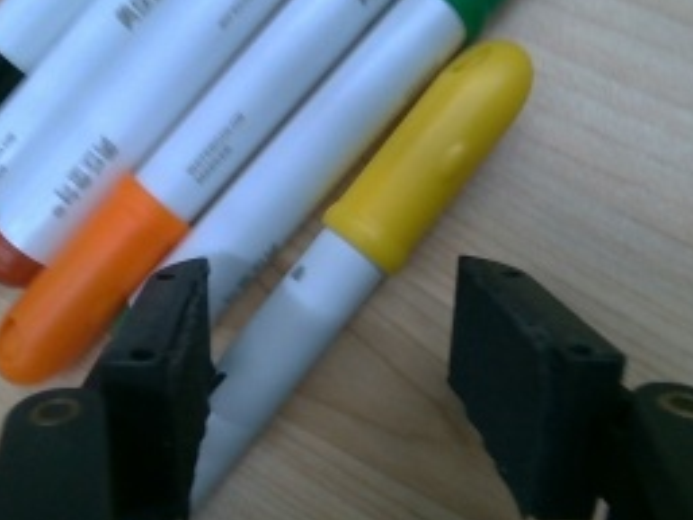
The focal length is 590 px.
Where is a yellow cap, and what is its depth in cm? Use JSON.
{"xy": [448, 133], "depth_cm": 10.4}
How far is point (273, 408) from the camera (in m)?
0.110
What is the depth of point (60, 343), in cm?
11.3
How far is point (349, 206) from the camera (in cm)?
10.5
